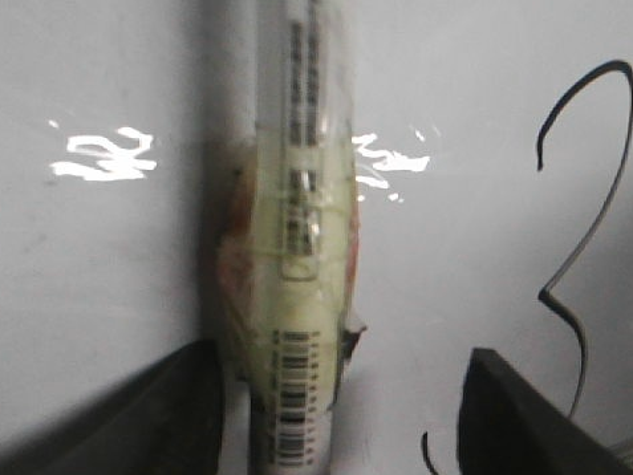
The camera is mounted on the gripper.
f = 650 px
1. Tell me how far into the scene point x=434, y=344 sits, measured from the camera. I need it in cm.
13.6
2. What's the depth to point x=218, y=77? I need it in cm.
9.8
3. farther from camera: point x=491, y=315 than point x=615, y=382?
no
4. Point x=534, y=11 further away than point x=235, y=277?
yes
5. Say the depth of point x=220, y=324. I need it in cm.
11.0
